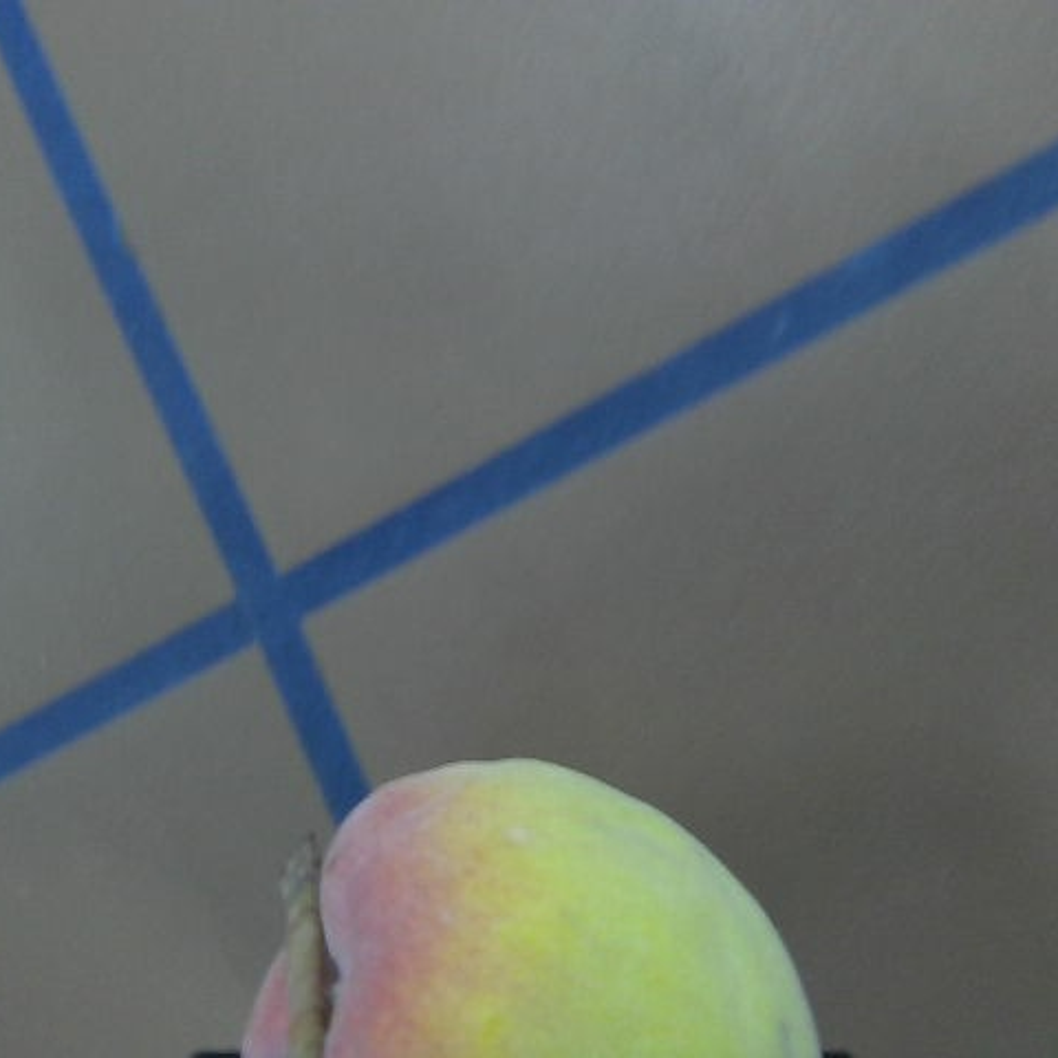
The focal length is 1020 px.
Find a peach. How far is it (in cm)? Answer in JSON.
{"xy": [521, 913], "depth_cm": 12.6}
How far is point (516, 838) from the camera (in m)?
0.135
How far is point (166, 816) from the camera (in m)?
0.211
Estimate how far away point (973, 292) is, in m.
0.170
